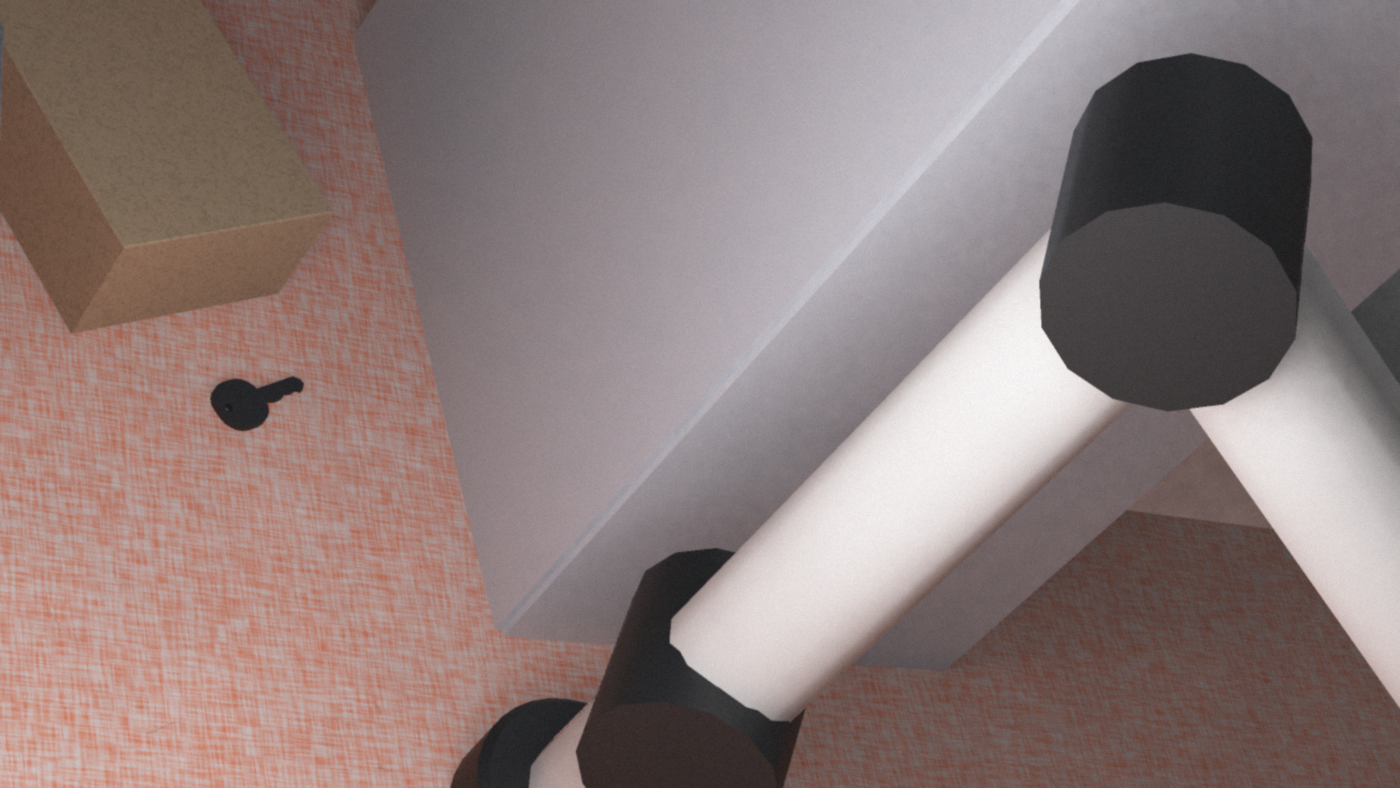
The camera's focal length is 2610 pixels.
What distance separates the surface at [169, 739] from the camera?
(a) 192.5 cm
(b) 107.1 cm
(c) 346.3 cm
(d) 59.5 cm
b
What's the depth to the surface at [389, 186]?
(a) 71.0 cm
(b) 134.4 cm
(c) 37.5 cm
b
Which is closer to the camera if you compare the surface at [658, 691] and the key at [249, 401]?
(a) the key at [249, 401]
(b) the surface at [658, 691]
b
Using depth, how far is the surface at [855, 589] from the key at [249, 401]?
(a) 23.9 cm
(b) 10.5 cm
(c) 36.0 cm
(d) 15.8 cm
c
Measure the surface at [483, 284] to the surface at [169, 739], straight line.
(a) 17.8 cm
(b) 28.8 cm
b
